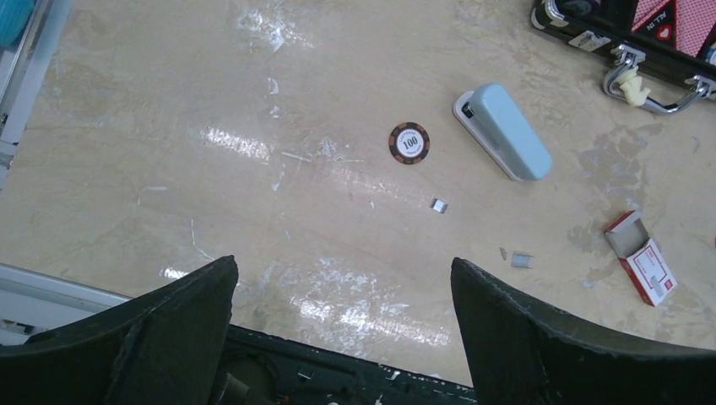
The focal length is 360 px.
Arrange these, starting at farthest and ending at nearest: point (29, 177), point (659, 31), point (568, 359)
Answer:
point (659, 31) > point (29, 177) > point (568, 359)

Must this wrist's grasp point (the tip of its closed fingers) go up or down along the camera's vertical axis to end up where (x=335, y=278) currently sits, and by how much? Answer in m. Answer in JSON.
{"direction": "down", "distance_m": 0.044}

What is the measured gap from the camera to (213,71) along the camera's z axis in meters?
0.309

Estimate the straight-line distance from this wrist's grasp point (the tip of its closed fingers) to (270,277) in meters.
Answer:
0.197

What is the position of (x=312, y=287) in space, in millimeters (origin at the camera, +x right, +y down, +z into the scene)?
(-47, 75, 334)

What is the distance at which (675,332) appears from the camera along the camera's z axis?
0.420m

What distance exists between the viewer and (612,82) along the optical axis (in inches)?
14.63

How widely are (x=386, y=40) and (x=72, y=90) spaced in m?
0.267

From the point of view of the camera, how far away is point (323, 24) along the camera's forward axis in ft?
1.066

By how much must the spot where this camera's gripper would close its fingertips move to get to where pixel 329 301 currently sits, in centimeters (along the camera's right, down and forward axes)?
(-2.4, 6.5, 18.9)

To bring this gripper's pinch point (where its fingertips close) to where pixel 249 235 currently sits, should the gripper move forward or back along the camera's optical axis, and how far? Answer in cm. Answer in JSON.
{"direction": "forward", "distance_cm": 17.2}

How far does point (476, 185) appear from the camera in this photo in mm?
362

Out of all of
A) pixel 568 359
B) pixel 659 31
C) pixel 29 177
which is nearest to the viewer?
pixel 568 359

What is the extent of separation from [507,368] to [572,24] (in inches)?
14.12

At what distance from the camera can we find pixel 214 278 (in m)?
0.124

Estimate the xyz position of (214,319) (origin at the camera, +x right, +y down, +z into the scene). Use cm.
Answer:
(-5.1, 3.9, 12.3)

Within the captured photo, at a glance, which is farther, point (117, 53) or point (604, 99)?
point (604, 99)

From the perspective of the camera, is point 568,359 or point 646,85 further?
point 646,85

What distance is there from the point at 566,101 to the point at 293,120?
282mm

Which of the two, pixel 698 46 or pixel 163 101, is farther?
pixel 698 46

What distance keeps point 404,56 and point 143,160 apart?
0.248 m

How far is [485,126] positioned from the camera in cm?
32.5

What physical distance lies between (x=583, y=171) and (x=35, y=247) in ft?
1.683

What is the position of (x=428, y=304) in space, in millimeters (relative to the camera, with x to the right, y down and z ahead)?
(64, 97, 357)

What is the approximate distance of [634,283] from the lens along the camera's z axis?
0.405m

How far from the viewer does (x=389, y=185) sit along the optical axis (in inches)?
13.53

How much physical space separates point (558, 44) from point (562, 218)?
0.597ft
